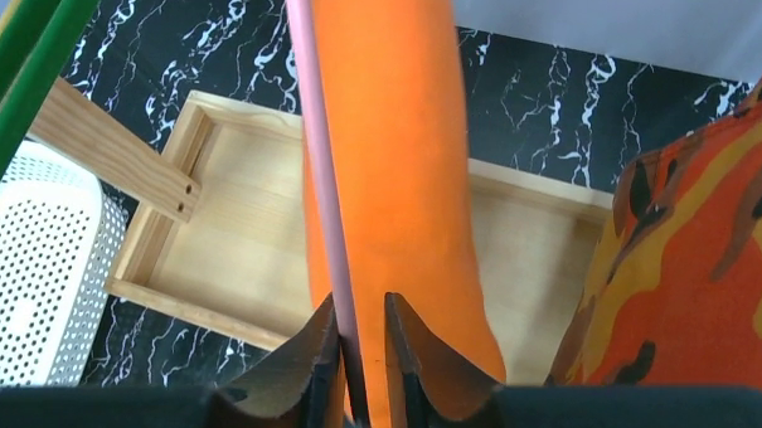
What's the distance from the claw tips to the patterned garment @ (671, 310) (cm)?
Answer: 16.2 cm
